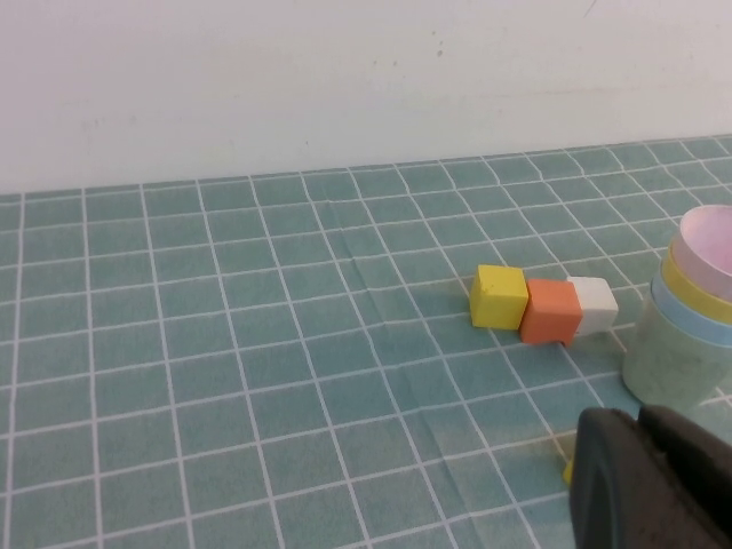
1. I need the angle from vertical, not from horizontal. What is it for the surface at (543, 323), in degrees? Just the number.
1
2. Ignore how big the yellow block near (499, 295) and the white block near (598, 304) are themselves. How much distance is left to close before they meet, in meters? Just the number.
0.04
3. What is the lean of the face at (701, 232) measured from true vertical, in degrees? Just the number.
72
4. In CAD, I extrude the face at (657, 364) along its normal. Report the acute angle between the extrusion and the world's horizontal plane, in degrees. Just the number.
7
